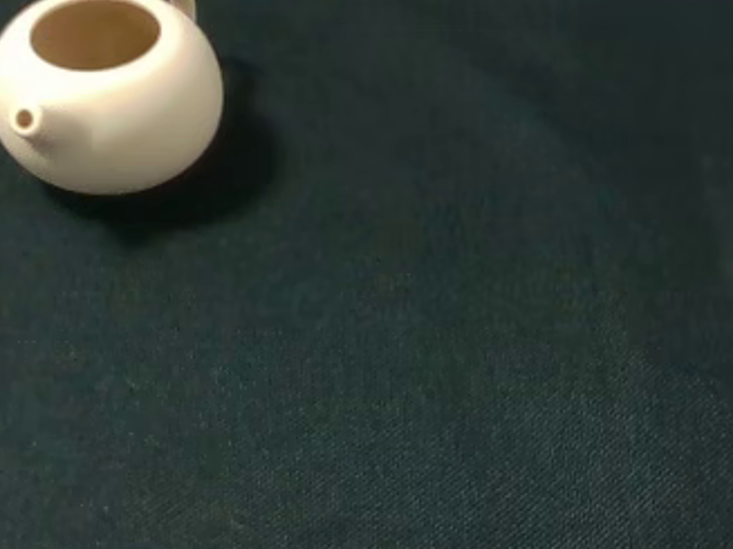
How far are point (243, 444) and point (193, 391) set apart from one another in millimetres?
29

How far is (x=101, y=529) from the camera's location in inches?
17.07

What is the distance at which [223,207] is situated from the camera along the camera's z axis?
0.532m

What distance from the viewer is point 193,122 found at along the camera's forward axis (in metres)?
0.515

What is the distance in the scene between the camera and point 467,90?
0.581 meters

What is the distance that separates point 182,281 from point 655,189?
0.614ft

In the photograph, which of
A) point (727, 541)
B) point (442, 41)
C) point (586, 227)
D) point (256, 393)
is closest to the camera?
point (727, 541)

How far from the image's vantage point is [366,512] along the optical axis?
1.425 ft

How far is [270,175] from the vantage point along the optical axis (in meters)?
0.545

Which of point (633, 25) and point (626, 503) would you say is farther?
point (633, 25)

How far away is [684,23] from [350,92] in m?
0.160

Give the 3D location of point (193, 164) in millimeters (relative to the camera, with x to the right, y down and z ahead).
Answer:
(-67, -43, 543)

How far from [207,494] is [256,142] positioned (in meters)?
0.171

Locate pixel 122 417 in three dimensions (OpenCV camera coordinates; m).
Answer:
(-0.081, 0.048, 0.463)

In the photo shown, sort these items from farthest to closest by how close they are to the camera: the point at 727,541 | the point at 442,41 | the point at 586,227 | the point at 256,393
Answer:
the point at 442,41
the point at 586,227
the point at 256,393
the point at 727,541

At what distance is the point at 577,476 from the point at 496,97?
0.197 m

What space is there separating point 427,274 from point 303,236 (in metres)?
0.051

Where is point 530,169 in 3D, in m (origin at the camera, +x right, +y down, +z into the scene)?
(0.065, -0.042, 0.543)

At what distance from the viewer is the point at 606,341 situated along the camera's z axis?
47.9 cm

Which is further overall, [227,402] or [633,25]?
[633,25]

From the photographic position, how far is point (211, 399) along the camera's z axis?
0.467 metres

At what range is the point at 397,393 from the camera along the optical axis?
466 mm

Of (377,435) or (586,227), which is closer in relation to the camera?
(377,435)
